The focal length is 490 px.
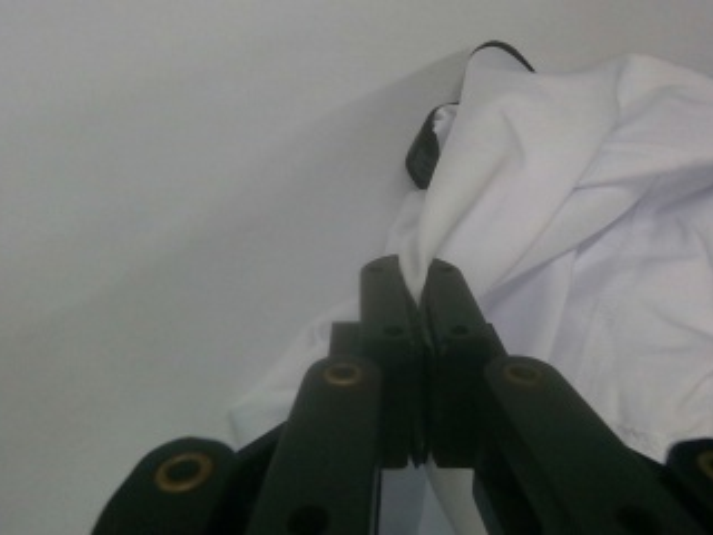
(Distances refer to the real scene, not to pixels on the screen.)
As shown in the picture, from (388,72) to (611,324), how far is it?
0.493 ft

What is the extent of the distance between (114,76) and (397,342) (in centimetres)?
17.6

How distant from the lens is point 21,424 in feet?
0.452

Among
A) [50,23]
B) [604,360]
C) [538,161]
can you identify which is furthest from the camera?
[50,23]

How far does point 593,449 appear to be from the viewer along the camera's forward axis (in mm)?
56

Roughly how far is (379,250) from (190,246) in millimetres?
71

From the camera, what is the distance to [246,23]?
221 mm

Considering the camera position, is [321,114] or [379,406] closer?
[379,406]

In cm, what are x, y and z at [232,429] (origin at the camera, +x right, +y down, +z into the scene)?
(-3.9, 5.1, 15.2)

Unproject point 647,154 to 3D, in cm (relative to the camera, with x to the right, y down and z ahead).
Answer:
(9.8, -3.8, 16.1)

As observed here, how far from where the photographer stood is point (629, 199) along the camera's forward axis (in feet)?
0.527

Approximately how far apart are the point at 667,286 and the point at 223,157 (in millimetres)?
169

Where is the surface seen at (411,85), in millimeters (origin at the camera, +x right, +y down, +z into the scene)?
(26, -87, 232)

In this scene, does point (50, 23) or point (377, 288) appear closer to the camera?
point (377, 288)

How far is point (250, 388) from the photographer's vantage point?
0.158 m

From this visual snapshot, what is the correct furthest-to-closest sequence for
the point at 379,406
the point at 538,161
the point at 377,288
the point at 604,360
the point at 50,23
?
the point at 50,23, the point at 604,360, the point at 538,161, the point at 377,288, the point at 379,406

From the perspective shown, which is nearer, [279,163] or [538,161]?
[538,161]

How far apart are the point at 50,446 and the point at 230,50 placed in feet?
0.551

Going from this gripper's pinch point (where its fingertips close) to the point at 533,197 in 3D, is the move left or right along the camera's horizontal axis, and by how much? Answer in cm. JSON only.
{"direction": "right", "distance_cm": 4.0}

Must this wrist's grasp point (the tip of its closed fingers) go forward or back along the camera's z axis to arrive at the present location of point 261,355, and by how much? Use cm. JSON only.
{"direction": "forward", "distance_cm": 5.0}

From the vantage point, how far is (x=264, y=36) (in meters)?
0.220

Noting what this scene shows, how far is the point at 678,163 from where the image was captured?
0.530ft

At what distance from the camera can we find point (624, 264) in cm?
16.7

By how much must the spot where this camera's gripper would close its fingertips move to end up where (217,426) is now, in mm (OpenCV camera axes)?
(-54, 42, 37)

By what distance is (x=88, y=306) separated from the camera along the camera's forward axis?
0.510ft

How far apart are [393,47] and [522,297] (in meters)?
0.155

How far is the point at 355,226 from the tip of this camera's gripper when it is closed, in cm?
8.4
